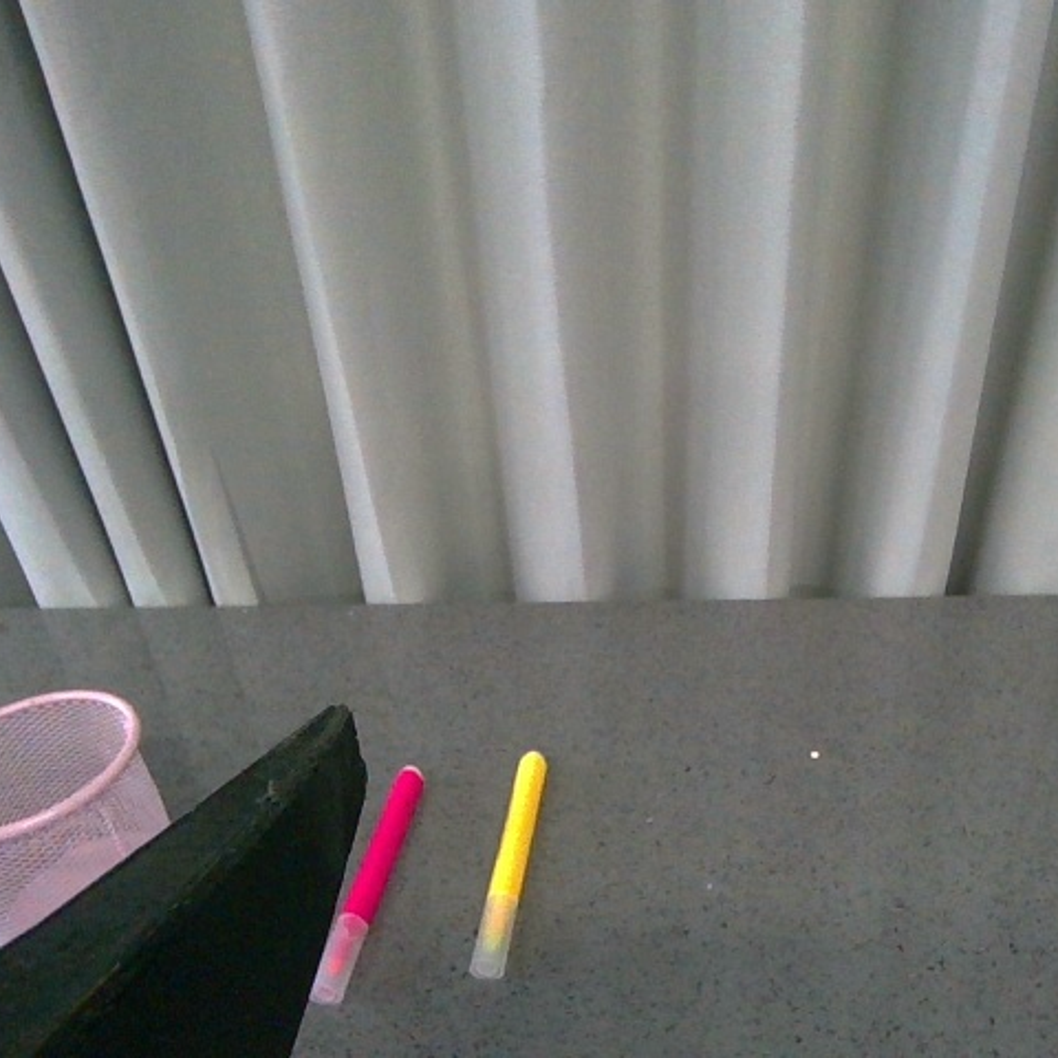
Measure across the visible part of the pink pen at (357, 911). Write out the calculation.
Real size ≈ 13.0 cm
Endpoints: (321, 1002), (415, 767)
Size in pixels = √((415 − 321)² + (1002 − 767)²) = 253 px
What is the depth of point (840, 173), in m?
0.55
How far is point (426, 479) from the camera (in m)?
0.65
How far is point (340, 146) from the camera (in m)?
0.51
